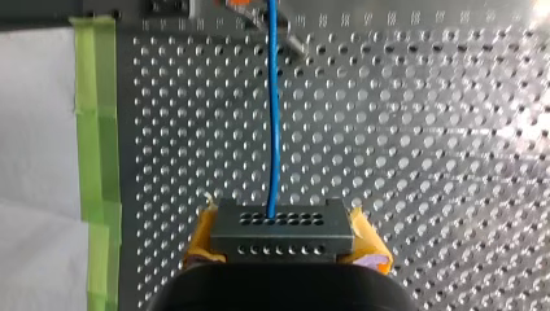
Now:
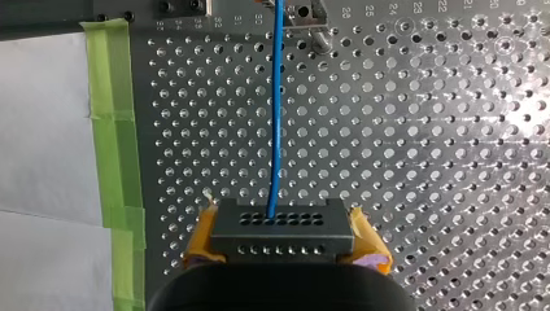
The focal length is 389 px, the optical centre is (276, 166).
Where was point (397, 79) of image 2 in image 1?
[369, 88]
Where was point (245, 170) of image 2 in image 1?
[221, 170]
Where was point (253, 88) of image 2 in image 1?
[231, 91]
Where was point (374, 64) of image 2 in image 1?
[347, 73]
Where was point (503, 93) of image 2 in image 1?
[471, 106]
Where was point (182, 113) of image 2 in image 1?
[162, 112]
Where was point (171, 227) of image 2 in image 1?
[147, 224]
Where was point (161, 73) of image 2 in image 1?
[144, 72]
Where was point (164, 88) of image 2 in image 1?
[146, 87]
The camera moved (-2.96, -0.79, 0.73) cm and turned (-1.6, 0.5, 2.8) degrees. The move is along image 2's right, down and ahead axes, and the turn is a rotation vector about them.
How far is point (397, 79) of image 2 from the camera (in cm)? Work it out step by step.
In image 1: (369, 88)
Lens distortion: small
Corrected for the turn = (369, 88) rotated by (1.6, -0.5, -2.8) degrees = (362, 72)
Parallax in x = 362 - 397 = -35 px
Pixels from centre = 362 - 276 = 86 px
Depth = (focal length · move right - pixels from centre · move ahead) / parallax = (389 · (-2.96) - 86 · 0.73) / (-35) = (-1151.44 - 62.78) / (-35) = -1214.22 / (-35) = 34.7 cm
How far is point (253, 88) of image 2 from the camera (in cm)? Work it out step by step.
In image 1: (231, 91)
Lens distortion: small
Corrected for the turn = (231, 91) rotated by (1.6, -0.5, -2.8) degrees = (223, 82)
Parallax in x = 223 - 253 = -30 px
Pixels from centre = 223 - 276 = -53 px
Depth = (focal length · move right - pixels from centre · move ahead) / parallax = (389 · (-2.96) - (-53) · 0.73) / (-30) = (-1151.44 - (-38.69)) / (-30) = -1112.75 / (-30) = 37.1 cm
